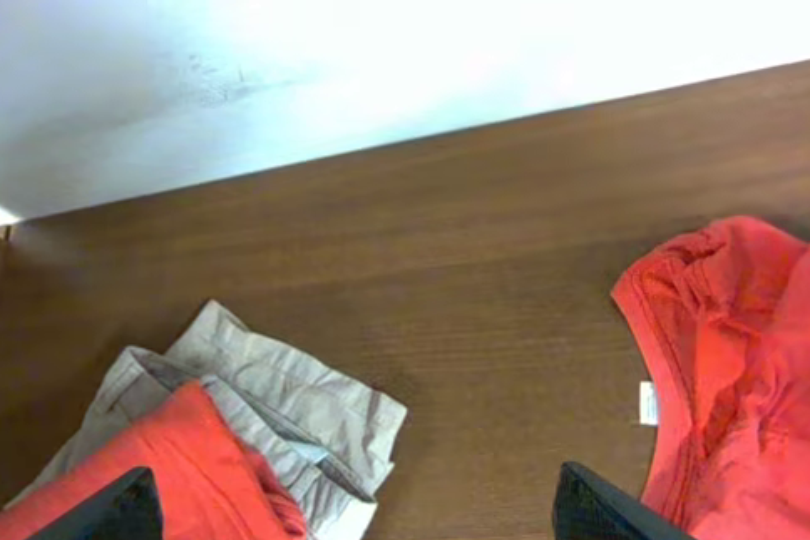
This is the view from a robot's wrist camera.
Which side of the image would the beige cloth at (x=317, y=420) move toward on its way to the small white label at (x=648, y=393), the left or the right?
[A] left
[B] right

B

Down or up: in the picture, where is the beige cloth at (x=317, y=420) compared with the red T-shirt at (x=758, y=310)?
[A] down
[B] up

A

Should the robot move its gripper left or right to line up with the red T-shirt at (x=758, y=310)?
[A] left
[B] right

B

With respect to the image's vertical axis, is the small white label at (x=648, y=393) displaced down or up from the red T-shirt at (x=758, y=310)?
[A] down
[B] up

A

